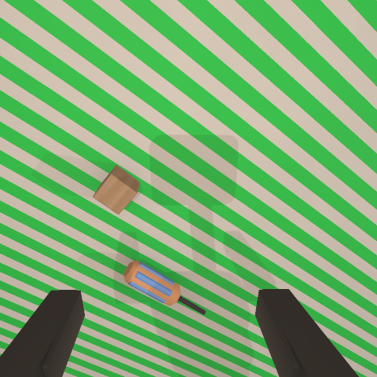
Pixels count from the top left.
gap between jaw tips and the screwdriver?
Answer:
4.2 inches
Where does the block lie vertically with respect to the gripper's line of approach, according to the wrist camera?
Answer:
up by 0.5 inches
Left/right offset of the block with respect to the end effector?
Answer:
left by 1.3 inches
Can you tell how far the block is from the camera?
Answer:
6.2 inches
